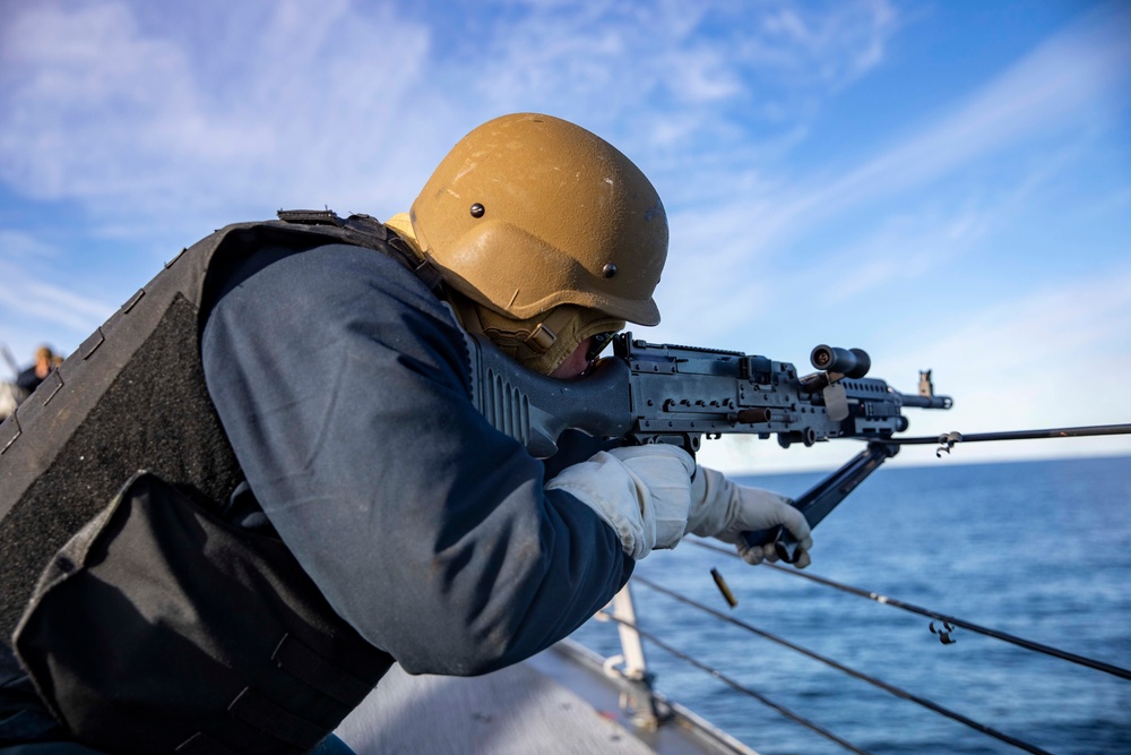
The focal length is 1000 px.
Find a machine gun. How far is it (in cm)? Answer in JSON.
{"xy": [705, 408], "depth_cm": 161.6}
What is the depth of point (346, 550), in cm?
75.1
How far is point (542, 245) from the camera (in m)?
1.016
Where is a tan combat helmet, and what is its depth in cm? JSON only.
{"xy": [543, 231], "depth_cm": 101.6}
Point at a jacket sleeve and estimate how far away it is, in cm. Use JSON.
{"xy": [396, 465], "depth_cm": 74.0}
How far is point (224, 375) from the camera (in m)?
0.787
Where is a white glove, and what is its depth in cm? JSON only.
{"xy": [635, 492], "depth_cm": 98.6}
